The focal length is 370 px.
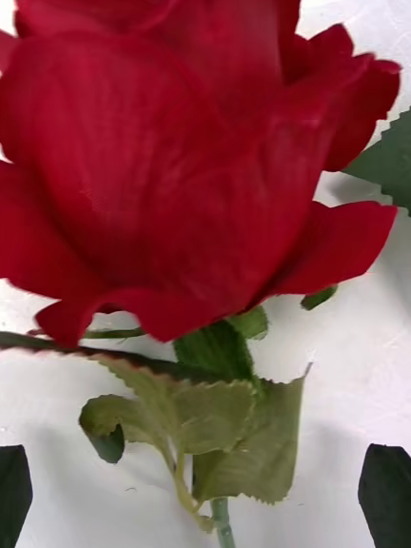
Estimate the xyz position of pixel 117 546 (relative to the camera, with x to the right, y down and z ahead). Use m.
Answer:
(-0.034, 0.106, 0.144)

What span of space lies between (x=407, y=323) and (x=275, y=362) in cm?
4.7

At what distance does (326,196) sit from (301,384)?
2.57 inches

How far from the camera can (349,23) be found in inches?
4.18

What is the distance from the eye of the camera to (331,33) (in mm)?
105

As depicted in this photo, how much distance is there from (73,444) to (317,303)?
9.9 cm

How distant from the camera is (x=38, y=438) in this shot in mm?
130

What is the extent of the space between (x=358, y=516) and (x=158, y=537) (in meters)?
0.079

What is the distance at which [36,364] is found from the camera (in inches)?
4.87

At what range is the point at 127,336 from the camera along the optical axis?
123 millimetres

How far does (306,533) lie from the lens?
5.83 inches

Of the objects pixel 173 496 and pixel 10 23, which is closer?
pixel 10 23

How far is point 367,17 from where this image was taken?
0.106 m

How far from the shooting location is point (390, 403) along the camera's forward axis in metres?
0.136

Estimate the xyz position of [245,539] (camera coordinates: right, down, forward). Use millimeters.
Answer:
(16, 105, 147)

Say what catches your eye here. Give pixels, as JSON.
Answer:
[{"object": "red rose", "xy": [181, 159]}]

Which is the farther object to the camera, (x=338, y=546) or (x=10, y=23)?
(x=338, y=546)
